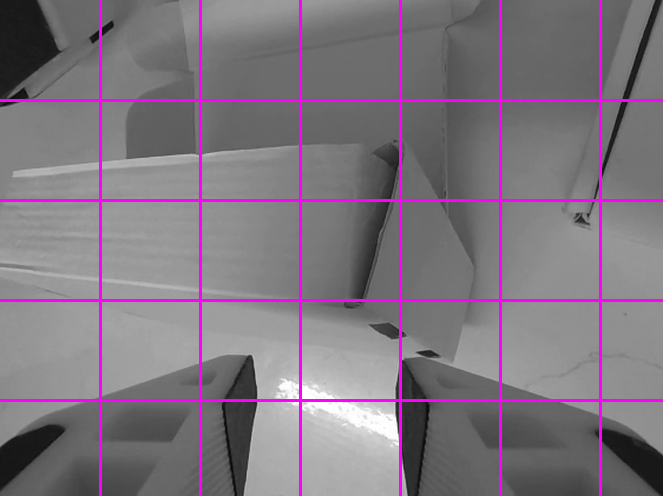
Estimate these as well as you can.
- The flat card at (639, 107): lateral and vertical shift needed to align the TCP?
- right 90 millimeters, up 40 millimeters
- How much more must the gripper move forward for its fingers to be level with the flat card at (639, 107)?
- 63 millimeters
